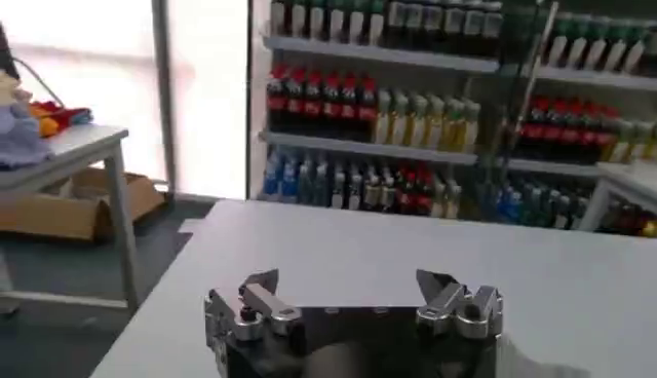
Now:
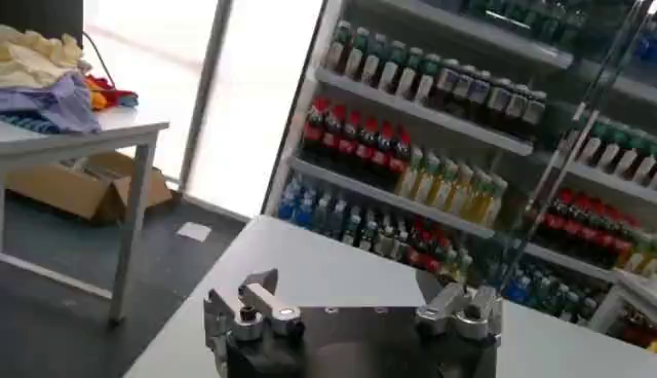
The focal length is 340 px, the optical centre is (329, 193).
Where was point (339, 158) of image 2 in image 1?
[309, 122]
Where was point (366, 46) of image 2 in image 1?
[307, 0]
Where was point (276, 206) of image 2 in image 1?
[261, 184]
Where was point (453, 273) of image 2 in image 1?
[444, 205]
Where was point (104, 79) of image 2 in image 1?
[51, 102]
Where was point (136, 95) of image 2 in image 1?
[88, 110]
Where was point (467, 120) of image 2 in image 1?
[427, 51]
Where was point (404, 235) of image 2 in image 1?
[391, 181]
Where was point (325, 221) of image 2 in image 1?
[311, 186]
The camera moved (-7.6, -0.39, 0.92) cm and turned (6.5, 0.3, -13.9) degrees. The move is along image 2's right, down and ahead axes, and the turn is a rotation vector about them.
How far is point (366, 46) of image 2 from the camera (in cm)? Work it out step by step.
Match in image 1: (307, 0)
Lens distortion: small
Corrected for the turn = (307, 0) rotated by (-6.5, -0.3, 13.9) degrees = (346, 48)
Disparity in x = 346 - 366 = -20 px
Pixels from centre = 346 - 329 = 17 px
Depth = (focal length * move right - pixels from centre * move ahead) / disparity = (340 * (-7.6) - 17 * 0.92) / (-20) = (-2584 - 15.64) / (-20) = -2599.64 / (-20) = 130.0 cm
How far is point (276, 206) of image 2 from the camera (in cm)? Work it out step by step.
Match in image 1: (261, 184)
Lens distortion: small
Corrected for the turn = (261, 184) rotated by (-6.5, -0.3, 13.9) degrees = (259, 206)
Disparity in x = 259 - 276 = -17 px
Pixels from centre = 259 - 329 = -70 px
Depth = (focal length * move right - pixels from centre * move ahead) / disparity = (340 * (-7.6) - (-70) * 0.92) / (-17) = (-2584 - (-64.4)) / (-17) = -2519.6 / (-17) = 148.2 cm
